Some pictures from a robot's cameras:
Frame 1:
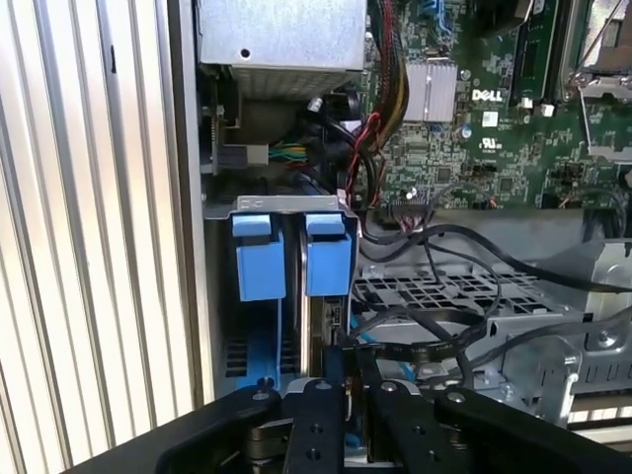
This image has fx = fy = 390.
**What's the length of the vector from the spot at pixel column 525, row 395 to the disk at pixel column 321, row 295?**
17.7 cm

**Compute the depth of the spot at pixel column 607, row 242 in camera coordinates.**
27.4 cm

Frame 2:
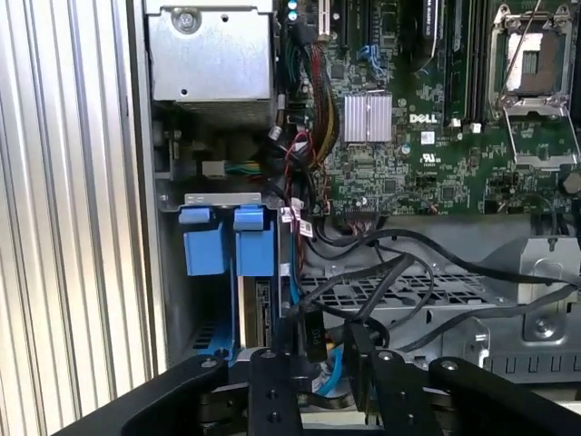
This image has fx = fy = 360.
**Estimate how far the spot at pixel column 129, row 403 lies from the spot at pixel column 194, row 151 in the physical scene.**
18.3 cm

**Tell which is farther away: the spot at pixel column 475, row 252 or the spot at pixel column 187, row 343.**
the spot at pixel column 475, row 252

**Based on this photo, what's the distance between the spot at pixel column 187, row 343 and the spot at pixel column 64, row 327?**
17.8 cm

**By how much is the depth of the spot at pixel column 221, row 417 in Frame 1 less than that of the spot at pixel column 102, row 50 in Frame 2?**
24.1 cm

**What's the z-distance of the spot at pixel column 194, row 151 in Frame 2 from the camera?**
23.9 cm

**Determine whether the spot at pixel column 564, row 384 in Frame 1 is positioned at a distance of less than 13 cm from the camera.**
no

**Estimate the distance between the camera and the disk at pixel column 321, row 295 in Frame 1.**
17.6 cm

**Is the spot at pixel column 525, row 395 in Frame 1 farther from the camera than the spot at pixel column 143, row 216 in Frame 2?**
yes

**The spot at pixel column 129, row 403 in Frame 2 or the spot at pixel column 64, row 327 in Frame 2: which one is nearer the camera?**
the spot at pixel column 129, row 403 in Frame 2

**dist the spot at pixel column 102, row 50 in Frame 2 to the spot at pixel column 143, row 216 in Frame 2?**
22.8 cm

